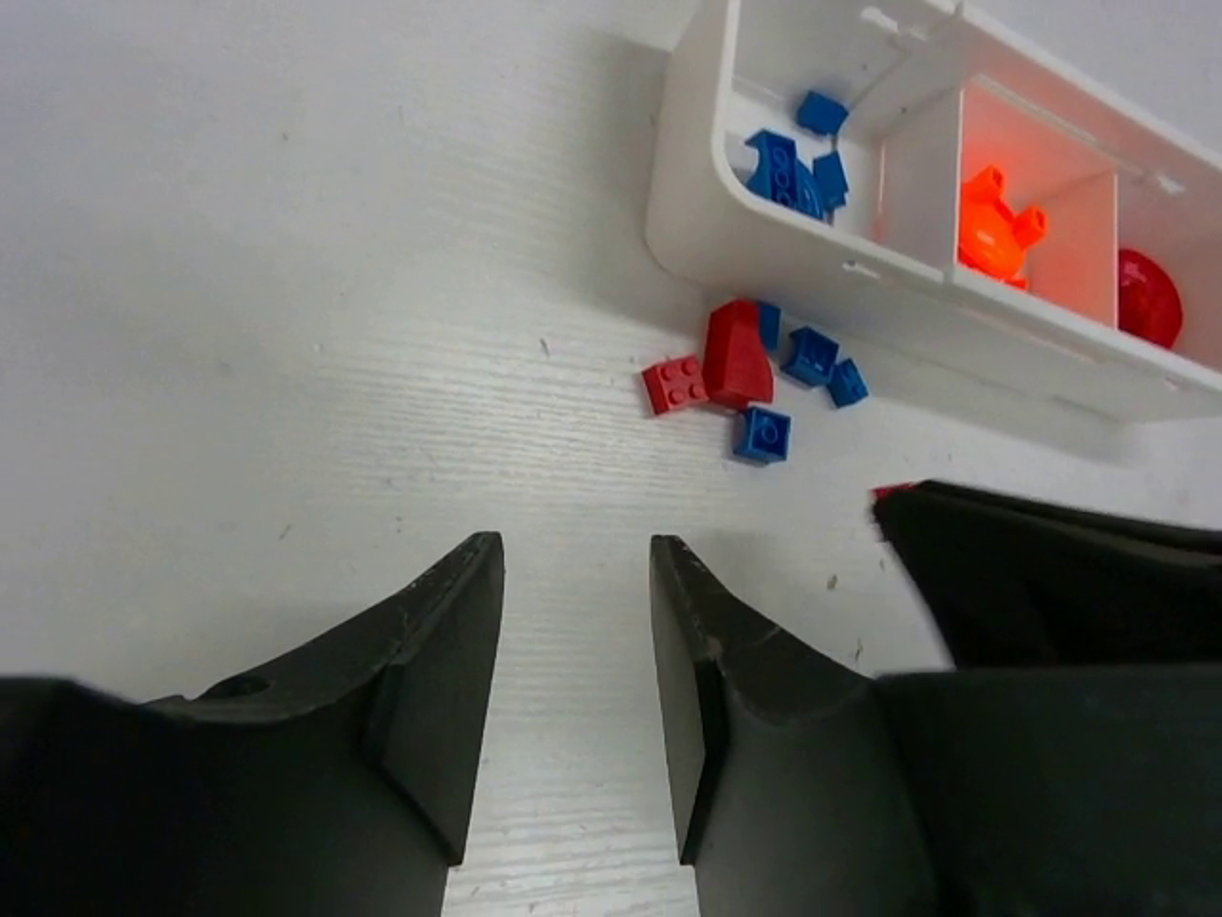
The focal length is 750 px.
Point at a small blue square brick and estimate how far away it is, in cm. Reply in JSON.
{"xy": [766, 428], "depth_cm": 25.3}
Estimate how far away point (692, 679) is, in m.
0.08
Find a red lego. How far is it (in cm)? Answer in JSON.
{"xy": [673, 383], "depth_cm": 23.8}
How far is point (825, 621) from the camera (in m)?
0.26
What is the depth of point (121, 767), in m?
0.04
